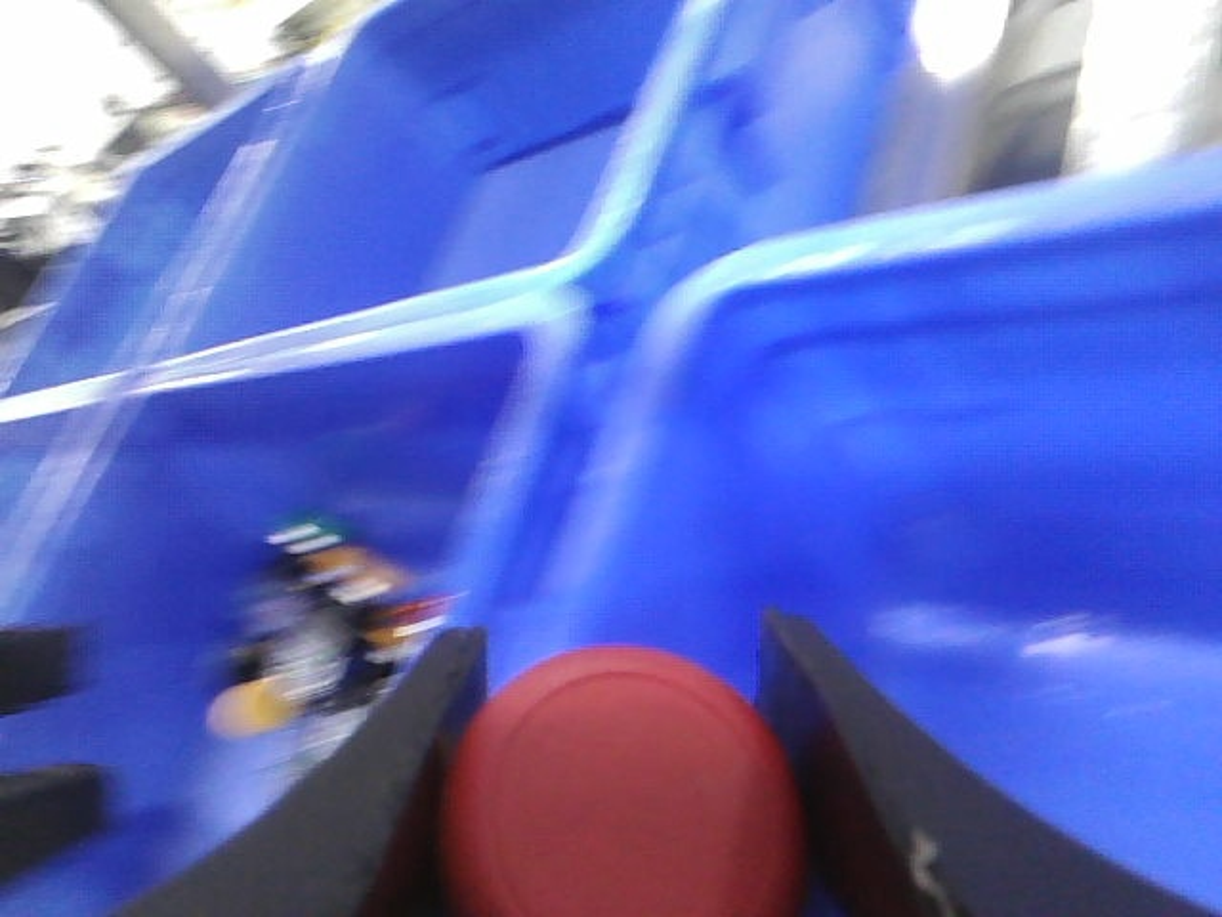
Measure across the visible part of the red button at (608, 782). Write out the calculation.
Actual span ≈ 3.3 cm
Edge pixels: (449, 782), (791, 782)
Span in pixels = 791 - 449 = 342 px
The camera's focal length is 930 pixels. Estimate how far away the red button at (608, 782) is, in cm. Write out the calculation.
Distance from the camera = focal length * actual span / span in pixels = 930 * 3.3 / 342 = 9.0 cm
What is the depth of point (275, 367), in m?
0.452
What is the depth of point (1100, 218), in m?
0.206
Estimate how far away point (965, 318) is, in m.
0.252
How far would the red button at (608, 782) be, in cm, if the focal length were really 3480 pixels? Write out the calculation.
Distance from the camera = focal length * actual span / span in pixels = 3480 * 3.3 / 342 = 33.6 cm
